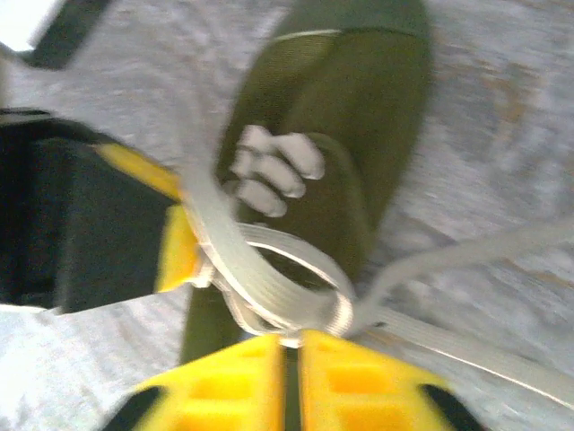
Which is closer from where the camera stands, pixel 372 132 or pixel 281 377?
pixel 281 377

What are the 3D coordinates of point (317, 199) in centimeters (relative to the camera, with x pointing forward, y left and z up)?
(14.9, -1.2, 0.7)

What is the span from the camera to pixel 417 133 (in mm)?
157

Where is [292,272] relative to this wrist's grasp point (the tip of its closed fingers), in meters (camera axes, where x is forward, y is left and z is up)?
(0.050, -0.001, 0.012)

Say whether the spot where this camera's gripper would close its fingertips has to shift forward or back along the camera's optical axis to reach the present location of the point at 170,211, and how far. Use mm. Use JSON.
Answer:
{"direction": "forward", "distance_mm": 30}

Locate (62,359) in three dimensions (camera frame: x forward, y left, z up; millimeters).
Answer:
(266, 173, -110)

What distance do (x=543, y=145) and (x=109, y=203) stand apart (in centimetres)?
18.4

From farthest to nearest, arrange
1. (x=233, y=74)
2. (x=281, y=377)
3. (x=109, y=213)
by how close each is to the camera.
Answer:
(x=233, y=74)
(x=109, y=213)
(x=281, y=377)

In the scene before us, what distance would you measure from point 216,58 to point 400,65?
0.140 metres

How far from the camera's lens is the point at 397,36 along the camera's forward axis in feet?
0.510

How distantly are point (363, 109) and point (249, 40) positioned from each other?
122 millimetres

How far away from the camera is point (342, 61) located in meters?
0.162

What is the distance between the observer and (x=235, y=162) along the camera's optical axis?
18.4 centimetres

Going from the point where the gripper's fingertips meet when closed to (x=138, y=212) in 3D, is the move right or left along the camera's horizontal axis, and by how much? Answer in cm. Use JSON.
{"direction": "left", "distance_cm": 5.3}

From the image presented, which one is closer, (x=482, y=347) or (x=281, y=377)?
(x=281, y=377)

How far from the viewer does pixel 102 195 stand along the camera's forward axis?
115 mm

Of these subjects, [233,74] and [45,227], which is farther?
[233,74]

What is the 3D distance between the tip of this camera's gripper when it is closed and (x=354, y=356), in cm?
2.3

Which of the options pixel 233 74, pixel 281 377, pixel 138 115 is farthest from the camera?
pixel 138 115

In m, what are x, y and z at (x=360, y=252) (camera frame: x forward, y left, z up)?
(0.152, -0.031, -0.016)

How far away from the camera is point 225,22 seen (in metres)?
0.243

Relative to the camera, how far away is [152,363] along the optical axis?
0.761 feet

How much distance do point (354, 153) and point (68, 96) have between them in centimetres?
28.0

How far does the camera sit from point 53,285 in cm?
12.6

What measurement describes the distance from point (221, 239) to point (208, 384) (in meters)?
0.054

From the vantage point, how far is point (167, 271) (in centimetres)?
13.0

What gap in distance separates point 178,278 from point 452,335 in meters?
0.127
